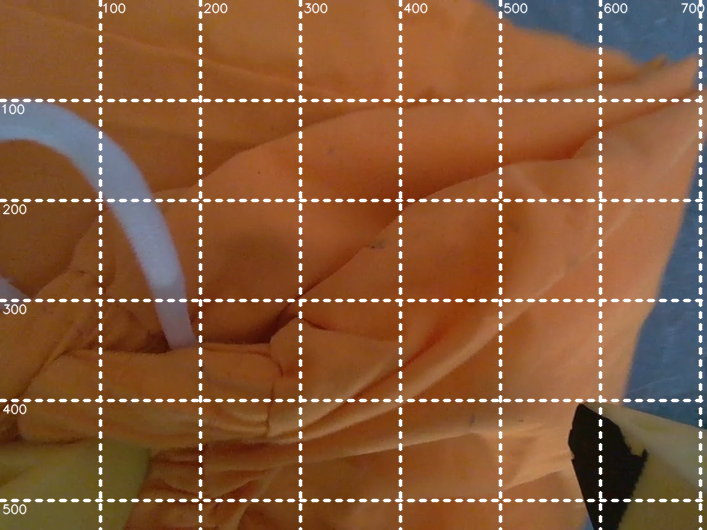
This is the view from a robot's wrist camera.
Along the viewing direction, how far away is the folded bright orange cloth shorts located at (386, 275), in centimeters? Approximately 11.4 cm.
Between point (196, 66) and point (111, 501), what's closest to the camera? Point (111, 501).
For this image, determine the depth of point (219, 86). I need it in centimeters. Approximately 11.6 cm.
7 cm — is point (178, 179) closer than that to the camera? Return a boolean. False
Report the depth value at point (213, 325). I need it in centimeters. Approximately 10.8 cm.
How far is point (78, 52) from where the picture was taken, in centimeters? Approximately 9.8 cm.
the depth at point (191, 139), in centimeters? Approximately 11.3 cm.
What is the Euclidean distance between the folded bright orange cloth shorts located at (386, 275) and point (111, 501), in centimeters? Approximately 7.7 cm.
